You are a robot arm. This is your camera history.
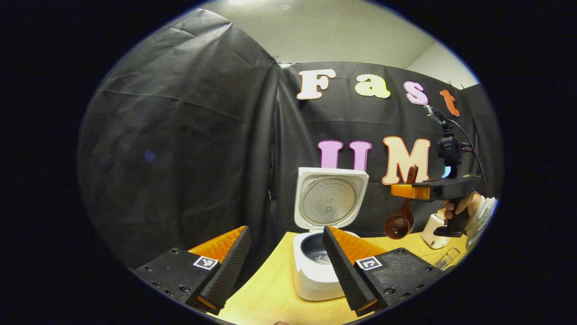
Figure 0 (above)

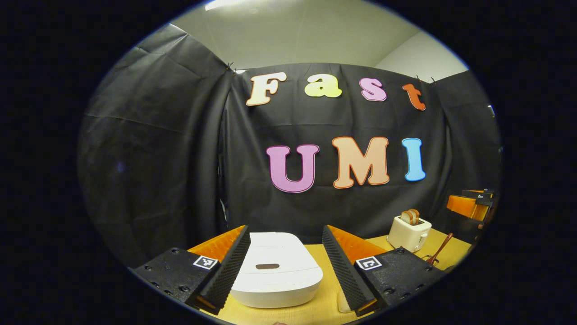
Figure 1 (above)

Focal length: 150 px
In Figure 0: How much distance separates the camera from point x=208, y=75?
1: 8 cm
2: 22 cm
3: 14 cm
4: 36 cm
4
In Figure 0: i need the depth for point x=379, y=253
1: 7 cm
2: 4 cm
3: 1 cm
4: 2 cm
1
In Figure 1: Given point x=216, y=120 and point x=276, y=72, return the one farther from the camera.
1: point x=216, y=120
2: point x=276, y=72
2
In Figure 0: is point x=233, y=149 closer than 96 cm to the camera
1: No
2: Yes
2
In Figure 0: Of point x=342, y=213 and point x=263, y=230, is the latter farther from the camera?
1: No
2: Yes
2
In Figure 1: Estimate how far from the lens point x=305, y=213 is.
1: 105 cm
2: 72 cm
2
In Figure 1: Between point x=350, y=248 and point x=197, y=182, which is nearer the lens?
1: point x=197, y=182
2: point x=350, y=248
2
